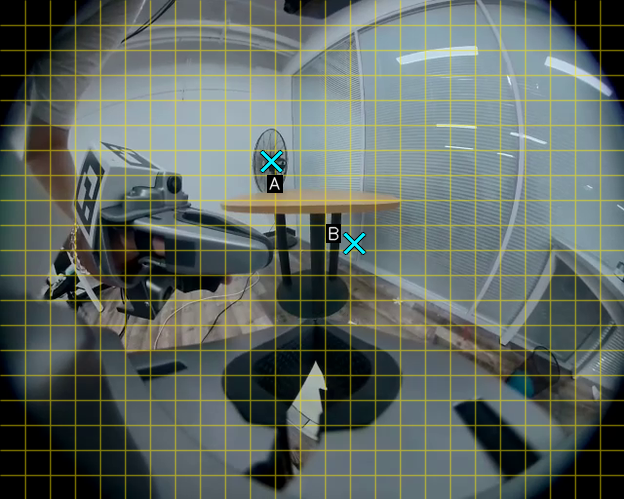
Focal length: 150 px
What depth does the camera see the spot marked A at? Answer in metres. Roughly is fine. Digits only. 1.5
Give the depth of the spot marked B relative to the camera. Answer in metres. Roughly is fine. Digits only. 1.4
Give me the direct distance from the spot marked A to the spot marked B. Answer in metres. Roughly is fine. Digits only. 1.3
